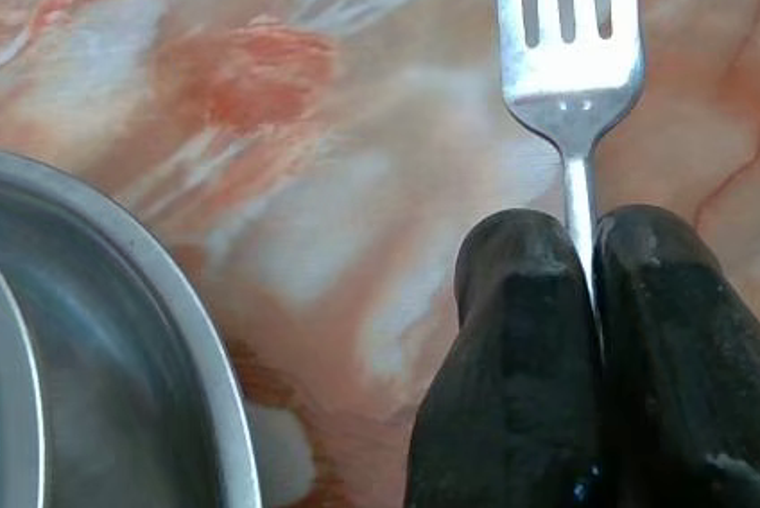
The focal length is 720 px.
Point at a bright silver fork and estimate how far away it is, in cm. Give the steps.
Location: (569, 90)
Endpoints: (503, 62), (642, 52)
Apparent size = sqrt((642 - 503)**2 + (62 - 52)**2) = 139 px
Real size ~ 2.5 cm
Depth = focal length * real size / apparent size = 720 * 2.5 / 139 = 12.9 cm
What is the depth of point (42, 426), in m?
0.086
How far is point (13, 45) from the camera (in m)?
0.215
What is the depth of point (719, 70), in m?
0.176
